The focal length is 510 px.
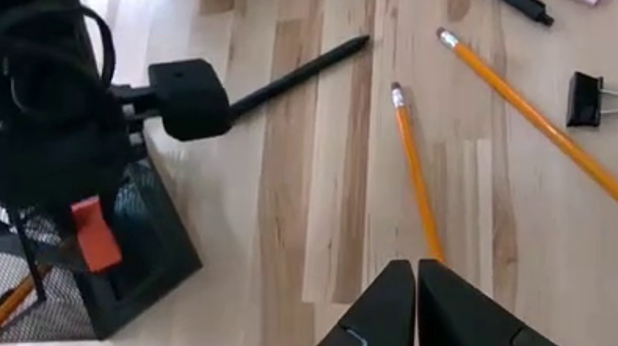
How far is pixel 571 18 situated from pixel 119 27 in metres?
0.40

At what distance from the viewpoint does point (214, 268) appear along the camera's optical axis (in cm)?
39.8

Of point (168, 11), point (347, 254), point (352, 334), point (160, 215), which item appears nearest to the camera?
point (352, 334)

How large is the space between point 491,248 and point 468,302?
253 millimetres

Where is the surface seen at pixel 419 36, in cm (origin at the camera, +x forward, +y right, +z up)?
(37.7, 8.3, 10.2)

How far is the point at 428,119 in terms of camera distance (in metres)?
0.35

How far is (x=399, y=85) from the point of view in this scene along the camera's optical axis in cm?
37.1

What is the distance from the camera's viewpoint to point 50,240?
1.195 ft

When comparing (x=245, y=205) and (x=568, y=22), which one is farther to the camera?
(x=245, y=205)

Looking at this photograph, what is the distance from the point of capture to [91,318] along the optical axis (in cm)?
39.3

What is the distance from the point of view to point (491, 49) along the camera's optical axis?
349 millimetres

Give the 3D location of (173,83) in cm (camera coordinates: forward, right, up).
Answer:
(28.1, -7.0, 4.6)

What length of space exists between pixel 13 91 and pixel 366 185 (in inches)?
8.37

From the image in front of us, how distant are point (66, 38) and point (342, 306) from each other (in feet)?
0.73

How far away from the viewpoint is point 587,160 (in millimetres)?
296

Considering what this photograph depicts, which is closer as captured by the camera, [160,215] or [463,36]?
[463,36]

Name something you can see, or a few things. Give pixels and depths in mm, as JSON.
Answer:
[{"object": "binder clip", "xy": [592, 99], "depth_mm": 304}]

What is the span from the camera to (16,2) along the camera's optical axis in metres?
0.23
